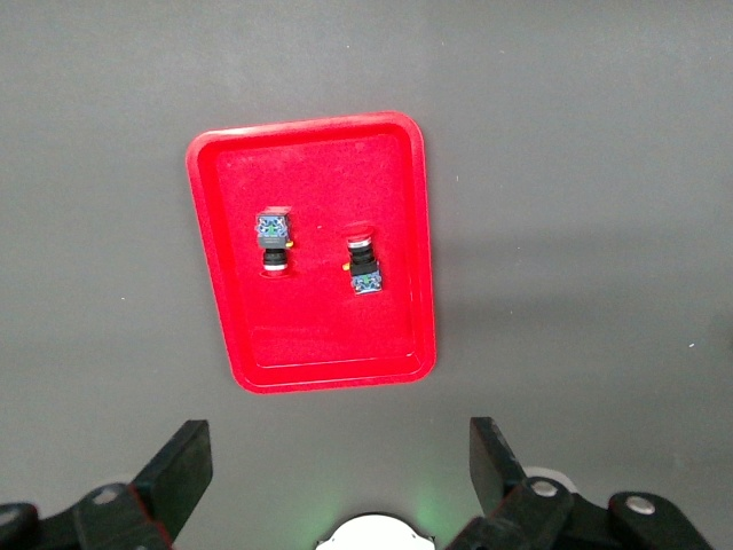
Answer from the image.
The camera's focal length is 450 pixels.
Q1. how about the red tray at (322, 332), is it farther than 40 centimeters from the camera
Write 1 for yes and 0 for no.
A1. 1

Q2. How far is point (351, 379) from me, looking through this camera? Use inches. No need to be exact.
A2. Approximately 23 inches

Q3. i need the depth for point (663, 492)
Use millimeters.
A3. Approximately 667 millimeters

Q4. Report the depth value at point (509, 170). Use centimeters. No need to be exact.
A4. Approximately 52 centimeters

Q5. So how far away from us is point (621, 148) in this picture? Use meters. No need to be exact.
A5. Approximately 0.51 meters

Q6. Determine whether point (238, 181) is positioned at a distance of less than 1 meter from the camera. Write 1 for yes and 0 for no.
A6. 1

